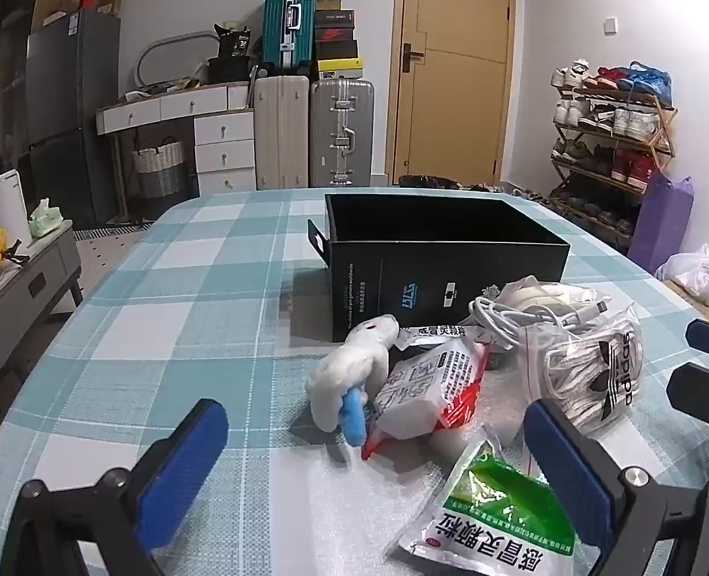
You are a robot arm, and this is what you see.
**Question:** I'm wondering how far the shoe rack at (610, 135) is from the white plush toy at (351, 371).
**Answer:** 1701 millimetres

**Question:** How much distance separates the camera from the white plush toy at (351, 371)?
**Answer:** 162 millimetres

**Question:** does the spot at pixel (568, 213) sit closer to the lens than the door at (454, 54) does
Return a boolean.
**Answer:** true

